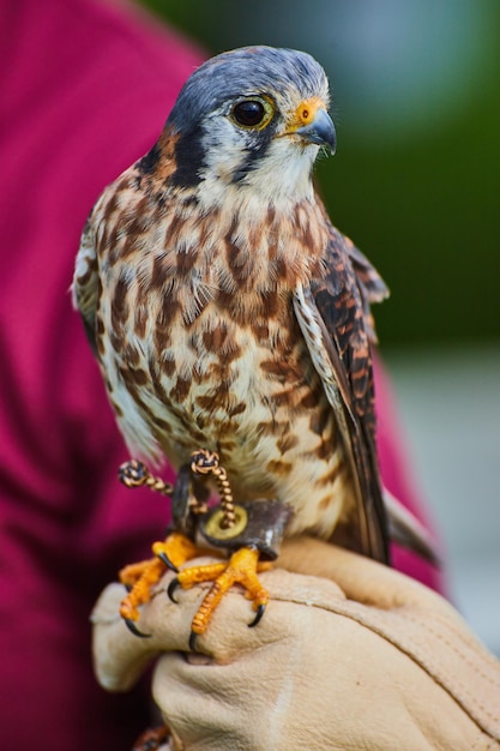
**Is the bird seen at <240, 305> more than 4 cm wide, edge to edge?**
Yes.

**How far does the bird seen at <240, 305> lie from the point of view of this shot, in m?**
0.353 m.

